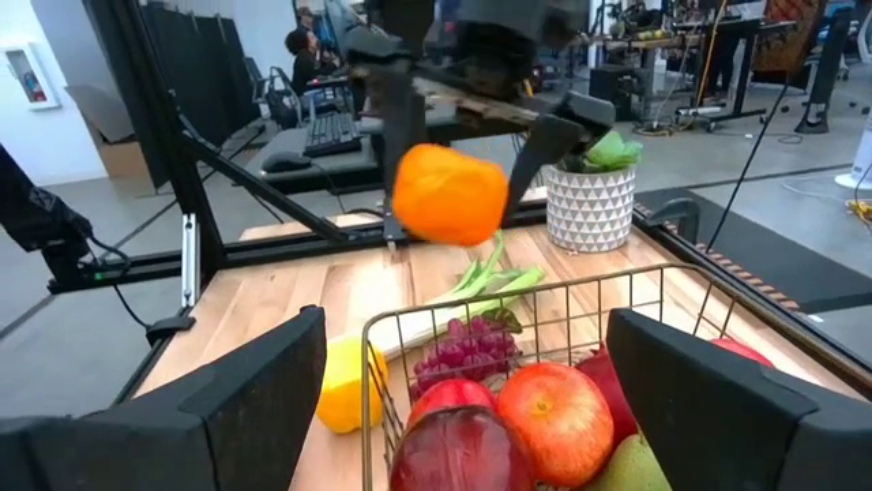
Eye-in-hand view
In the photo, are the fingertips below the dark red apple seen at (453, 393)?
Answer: No
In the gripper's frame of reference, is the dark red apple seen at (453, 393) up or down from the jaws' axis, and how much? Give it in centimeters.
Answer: Down: 15.9 centimeters
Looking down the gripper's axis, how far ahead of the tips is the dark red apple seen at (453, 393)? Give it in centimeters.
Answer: About 17.3 centimeters
